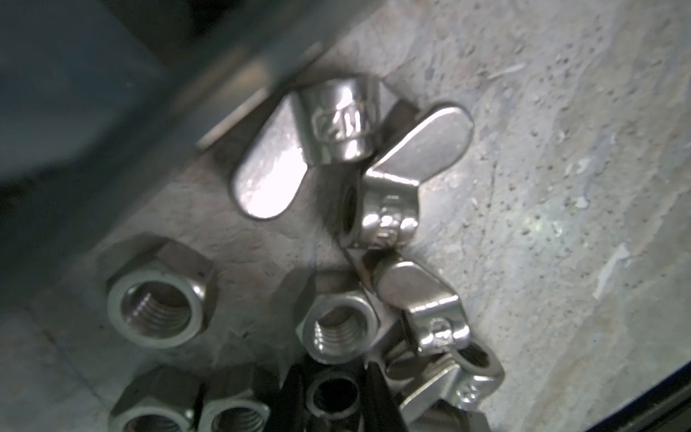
Depth of the small dark nut @ x=332, y=413 from the viewer? Measure in m. Round it.
0.07
Depth of the point at x=14, y=115 from the viewer? Measure in m. Round it.
0.06
Depth of the point at x=545, y=393 from the viewer? Measure in m. Round it.
0.13
